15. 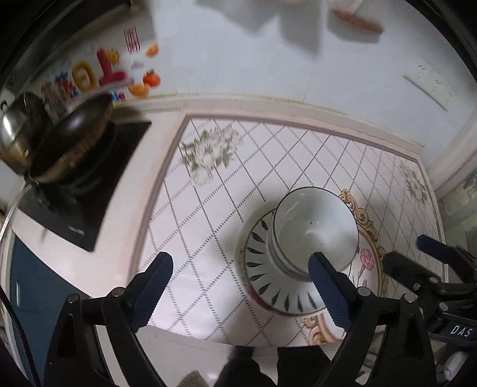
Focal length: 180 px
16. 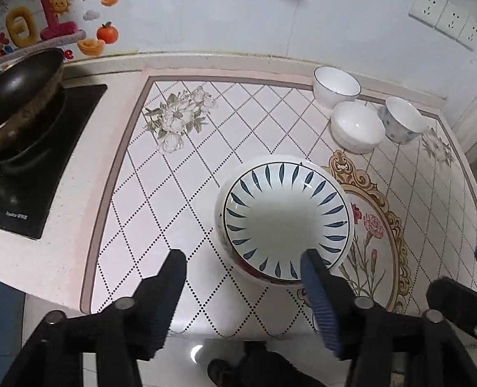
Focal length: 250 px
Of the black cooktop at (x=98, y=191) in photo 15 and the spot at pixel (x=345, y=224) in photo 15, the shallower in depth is the spot at pixel (x=345, y=224) in photo 15.
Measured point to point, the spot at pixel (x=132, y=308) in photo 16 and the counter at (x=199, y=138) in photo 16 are 16.0 inches apart.
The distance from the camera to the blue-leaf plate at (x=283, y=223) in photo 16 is 14.4 inches.
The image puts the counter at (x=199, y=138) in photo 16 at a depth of 17.9 inches.
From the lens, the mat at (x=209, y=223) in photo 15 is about 13.1 inches away.
